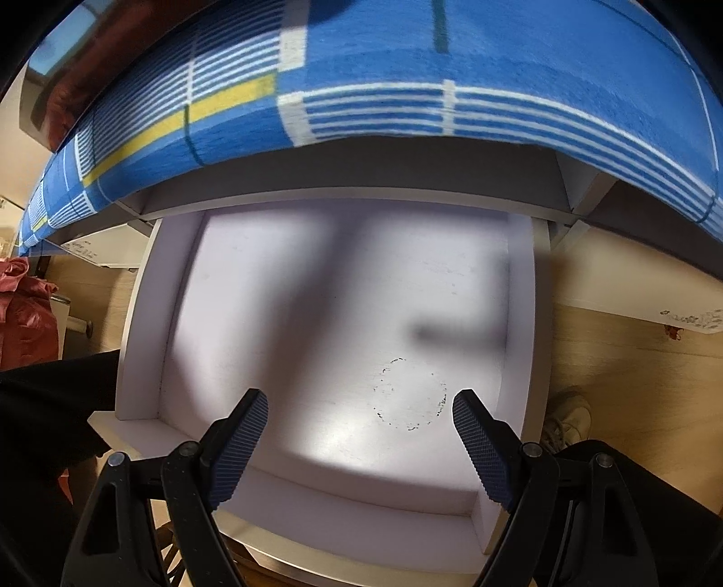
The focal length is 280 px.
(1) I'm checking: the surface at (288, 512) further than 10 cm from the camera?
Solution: yes
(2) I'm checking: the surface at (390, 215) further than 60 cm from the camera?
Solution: no
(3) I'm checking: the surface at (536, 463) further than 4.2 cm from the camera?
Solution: yes
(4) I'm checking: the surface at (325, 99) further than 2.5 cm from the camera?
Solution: yes
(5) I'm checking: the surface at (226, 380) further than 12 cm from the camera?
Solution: yes
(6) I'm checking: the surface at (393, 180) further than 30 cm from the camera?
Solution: no
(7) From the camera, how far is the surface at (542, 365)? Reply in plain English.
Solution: The estimated depth of the surface at (542, 365) from the camera is 16.4 cm.
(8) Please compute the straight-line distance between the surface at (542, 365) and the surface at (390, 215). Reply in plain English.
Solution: The real-world distance between the surface at (542, 365) and the surface at (390, 215) is approximately 22.2 cm.
